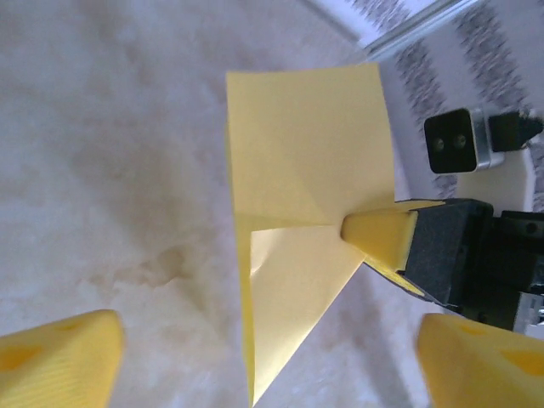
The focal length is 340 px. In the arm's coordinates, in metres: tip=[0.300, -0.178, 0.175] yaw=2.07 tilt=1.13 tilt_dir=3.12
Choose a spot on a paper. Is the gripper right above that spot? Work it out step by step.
Paper: pixel (308, 136)
Where the gripper would land: (64, 345)
Gap right in the picture ≈ 0.063 m
Gap up in the picture ≈ 0.115 m
Picture right, in the arm's axes = (cos(yaw), sin(yaw)) = (cos(2.07), sin(2.07)) = (-0.479, 0.878)
Picture up, in the arm's axes = (-sin(yaw), cos(yaw)) = (-0.878, -0.479)
Move = gap right × picture right + gap up × picture up = 0.063 × (-0.479, 0.878) + 0.115 × (-0.878, -0.479) = (-0.131, 0.000) m
New position = tip + move = (0.300, -0.178) + (-0.131, 0.000) = (0.169, -0.178) m
Distance to move = √((-0.131)² + 0.000²) = 0.131 m
Lined up (within 0.02 m)? 0.131 ≥ 0.02, so no
